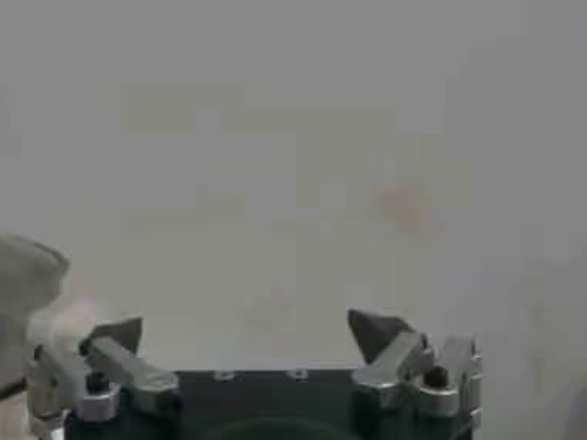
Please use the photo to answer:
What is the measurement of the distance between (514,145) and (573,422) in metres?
0.380

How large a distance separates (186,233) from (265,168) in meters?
0.139

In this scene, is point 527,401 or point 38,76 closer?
point 38,76

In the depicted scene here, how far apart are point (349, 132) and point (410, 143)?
0.266ft

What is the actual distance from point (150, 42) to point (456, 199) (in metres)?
0.459

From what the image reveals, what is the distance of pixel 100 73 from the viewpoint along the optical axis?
0.653m

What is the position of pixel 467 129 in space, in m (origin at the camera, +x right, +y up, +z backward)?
(0.225, 0.119, -0.697)

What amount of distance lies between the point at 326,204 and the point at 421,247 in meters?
0.139

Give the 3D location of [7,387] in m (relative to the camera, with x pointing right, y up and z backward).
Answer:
(-0.179, -0.105, -0.297)

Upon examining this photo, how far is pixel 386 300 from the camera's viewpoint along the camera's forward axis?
70.8 centimetres

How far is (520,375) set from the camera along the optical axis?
73.2cm

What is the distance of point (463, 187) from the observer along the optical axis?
2.309ft

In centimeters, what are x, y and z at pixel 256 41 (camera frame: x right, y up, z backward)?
(-5.1, 23.6, -66.3)

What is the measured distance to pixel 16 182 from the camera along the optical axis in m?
0.665

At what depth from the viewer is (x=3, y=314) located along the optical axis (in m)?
0.282

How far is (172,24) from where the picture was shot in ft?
2.140

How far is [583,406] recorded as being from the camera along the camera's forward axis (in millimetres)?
738

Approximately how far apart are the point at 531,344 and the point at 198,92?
1.835 feet

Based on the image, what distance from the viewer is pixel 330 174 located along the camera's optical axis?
0.688m
